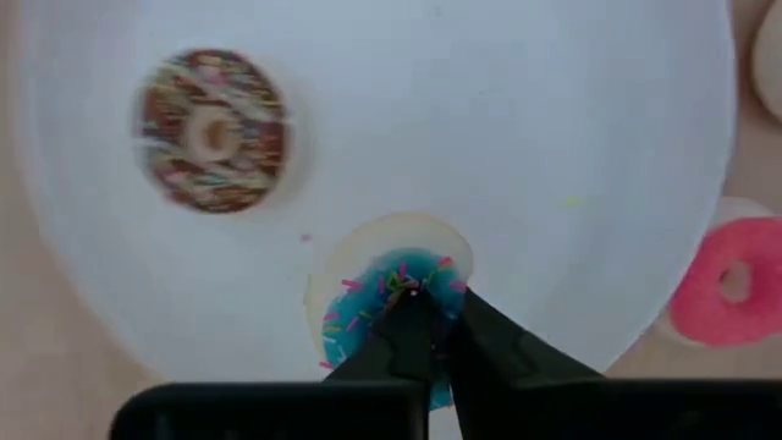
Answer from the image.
right of the claw: the tiny blue donut located at (381, 293)?
No
